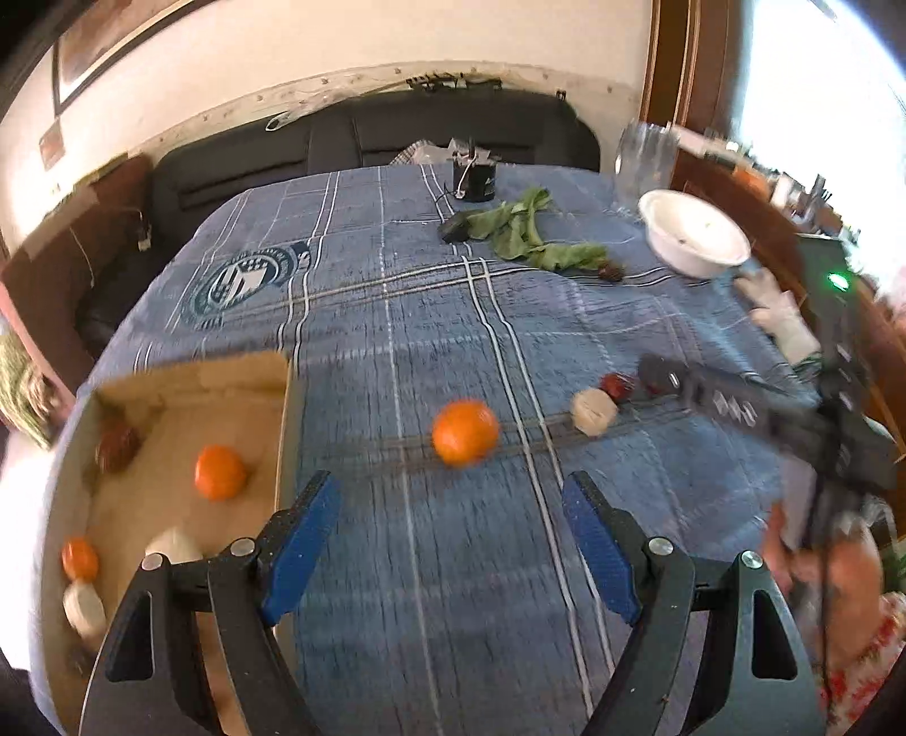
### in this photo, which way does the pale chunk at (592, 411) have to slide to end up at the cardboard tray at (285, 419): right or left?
left

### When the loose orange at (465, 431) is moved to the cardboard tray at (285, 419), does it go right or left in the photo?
left

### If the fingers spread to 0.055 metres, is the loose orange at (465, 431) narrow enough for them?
yes

